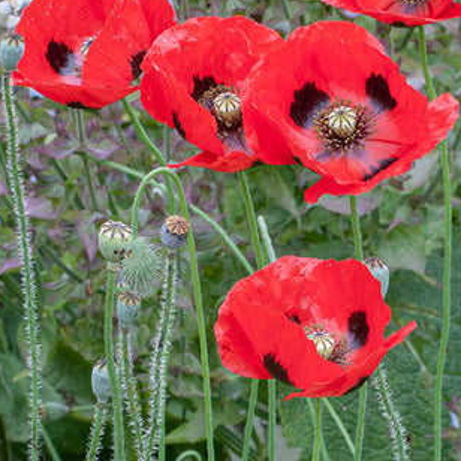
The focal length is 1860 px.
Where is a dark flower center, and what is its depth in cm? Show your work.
Location: (343, 124)
Opposite edges: (313, 127), (371, 123)
Size in pixels = √((371 - 313)² + (127 - 123)²) = 58 px
True size ≈ 2.2 cm
Distance = focal length × true size / size in pixels = 1860 × 2.2 / 58 = 70.6 cm
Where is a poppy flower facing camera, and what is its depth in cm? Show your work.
Location: (340, 110)
Opposite edges: (247, 81), (440, 139)
Size in pixels = √((440 - 247)² + (139 - 81)²) = 202 px
True size ≈ 7.6 cm
Distance = focal length × true size / size in pixels = 1860 × 7.6 / 202 = 70.0 cm
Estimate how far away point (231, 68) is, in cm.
71.5
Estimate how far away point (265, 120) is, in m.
0.658
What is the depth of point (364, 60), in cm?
69.9
